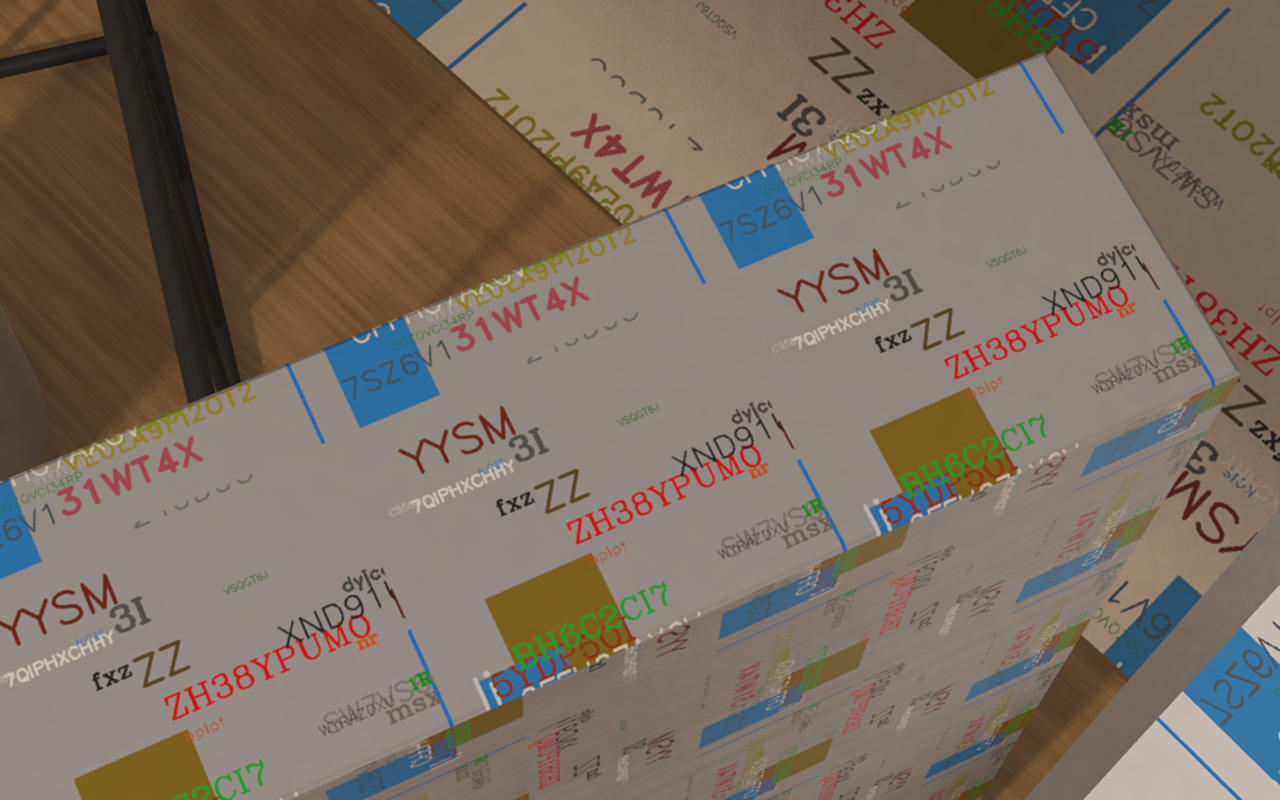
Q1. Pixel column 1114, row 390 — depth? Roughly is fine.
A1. The depth is 0.35 m.

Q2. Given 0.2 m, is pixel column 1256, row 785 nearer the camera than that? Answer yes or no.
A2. No

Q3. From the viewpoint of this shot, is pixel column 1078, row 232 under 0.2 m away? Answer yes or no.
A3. No

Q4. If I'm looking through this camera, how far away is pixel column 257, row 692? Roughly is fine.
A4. About 0.33 m.

